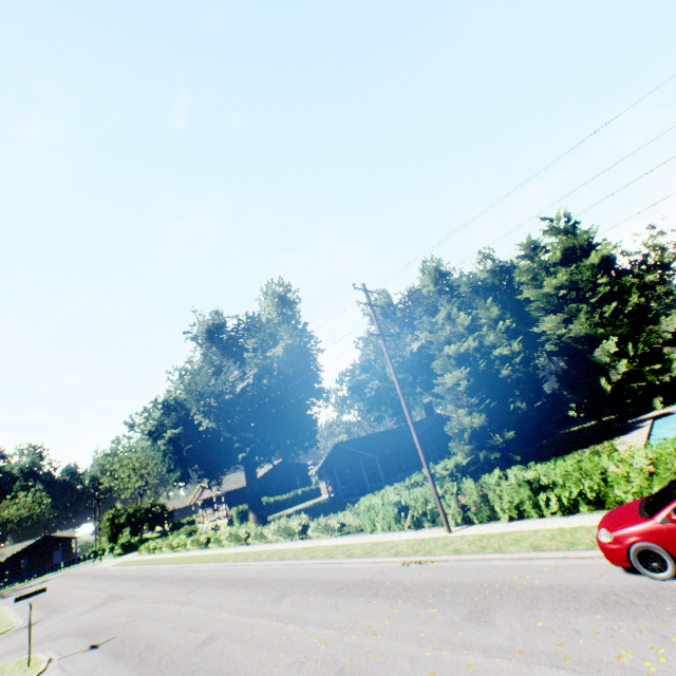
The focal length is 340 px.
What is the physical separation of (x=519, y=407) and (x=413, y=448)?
35.6 ft

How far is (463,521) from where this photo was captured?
15.0 m

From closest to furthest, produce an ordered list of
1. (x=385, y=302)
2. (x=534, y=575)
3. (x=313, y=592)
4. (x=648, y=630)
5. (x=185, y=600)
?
(x=648, y=630), (x=534, y=575), (x=313, y=592), (x=185, y=600), (x=385, y=302)

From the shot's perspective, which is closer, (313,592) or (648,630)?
(648,630)

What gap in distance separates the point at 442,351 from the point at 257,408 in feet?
55.1

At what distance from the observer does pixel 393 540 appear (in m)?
15.2

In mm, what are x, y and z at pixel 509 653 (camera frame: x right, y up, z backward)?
(3094, -5684, -6094)

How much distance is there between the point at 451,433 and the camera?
995 inches

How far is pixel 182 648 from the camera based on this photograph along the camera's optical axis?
418 inches

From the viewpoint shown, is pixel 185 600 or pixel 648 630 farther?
pixel 185 600

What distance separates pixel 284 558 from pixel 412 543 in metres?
7.90

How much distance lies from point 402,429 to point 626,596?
33971 millimetres

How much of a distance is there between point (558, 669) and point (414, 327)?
44653 mm

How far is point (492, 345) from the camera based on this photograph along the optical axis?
34250 millimetres

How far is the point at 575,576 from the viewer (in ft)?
26.2

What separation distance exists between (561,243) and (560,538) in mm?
39781

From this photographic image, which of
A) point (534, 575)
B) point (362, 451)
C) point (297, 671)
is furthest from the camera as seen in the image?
point (362, 451)

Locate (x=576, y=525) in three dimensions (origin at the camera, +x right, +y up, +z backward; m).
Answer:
(7.53, -5.92, -10.68)

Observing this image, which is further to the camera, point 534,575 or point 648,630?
point 534,575

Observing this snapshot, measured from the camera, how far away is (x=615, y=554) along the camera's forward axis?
24.3 ft

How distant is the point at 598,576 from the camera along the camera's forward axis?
7707 millimetres

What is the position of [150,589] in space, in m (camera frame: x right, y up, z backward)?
(-11.48, -15.42, -20.69)

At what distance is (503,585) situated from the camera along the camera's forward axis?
8547 mm
